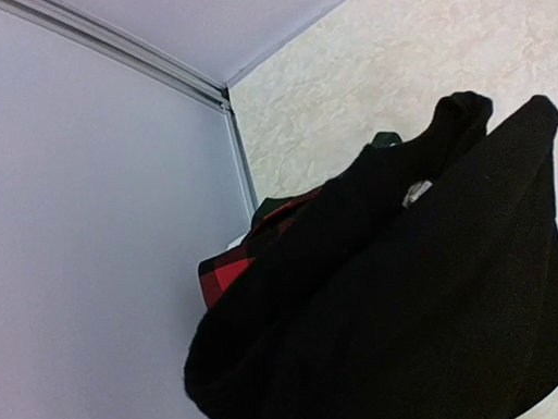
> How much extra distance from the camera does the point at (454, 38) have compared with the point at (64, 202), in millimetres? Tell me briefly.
Around 50 mm deeper.
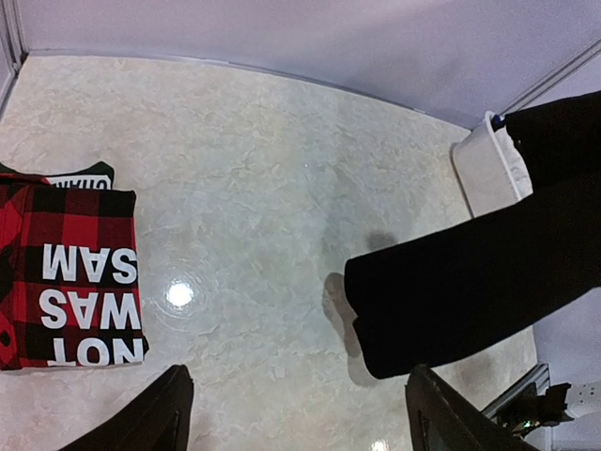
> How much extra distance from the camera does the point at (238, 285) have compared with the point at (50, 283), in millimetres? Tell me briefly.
Around 154 mm deeper.
